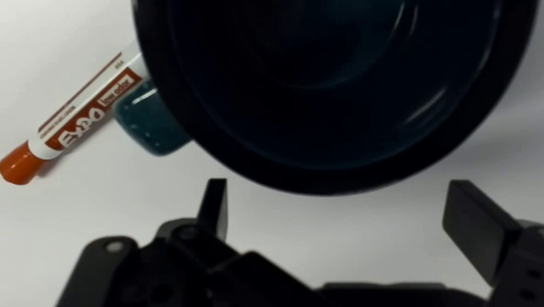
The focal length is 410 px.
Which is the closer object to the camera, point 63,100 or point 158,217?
point 63,100

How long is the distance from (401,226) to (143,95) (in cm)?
17.0

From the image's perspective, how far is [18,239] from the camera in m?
0.26

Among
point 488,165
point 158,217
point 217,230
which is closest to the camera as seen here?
point 217,230

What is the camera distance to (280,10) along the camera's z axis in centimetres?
17.7

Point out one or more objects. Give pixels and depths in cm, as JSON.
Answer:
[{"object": "marker", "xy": [84, 105], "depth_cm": 20.6}]

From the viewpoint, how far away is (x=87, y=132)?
22.2 cm

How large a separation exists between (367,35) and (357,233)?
120 mm

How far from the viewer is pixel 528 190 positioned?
0.23m

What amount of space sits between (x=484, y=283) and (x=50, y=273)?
0.912ft

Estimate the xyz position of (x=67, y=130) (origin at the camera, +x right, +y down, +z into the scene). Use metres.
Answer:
(-0.108, -0.012, 0.212)

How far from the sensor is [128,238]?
0.11 meters

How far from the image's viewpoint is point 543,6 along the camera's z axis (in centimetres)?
18.8

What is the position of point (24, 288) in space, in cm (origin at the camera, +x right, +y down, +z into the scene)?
(-16.9, 9.2, 27.3)

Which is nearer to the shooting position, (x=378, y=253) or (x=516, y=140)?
(x=516, y=140)

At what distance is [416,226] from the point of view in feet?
0.79

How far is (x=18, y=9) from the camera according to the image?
195mm

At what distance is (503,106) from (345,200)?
93 millimetres
